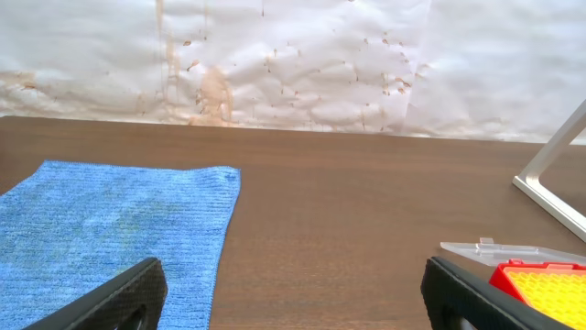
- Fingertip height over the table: 17.0 centimetres
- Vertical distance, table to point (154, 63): 11.7 centimetres
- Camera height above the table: 24.9 centimetres
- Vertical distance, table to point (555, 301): 5.8 centimetres
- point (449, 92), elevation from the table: 9.5 centimetres
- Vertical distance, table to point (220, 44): 15.7 centimetres
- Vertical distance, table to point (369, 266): 0.0 centimetres
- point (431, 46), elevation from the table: 17.8 centimetres
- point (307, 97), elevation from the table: 6.8 centimetres
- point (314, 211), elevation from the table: 0.0 centimetres
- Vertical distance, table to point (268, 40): 17.0 centimetres
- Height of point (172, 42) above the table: 15.6 centimetres
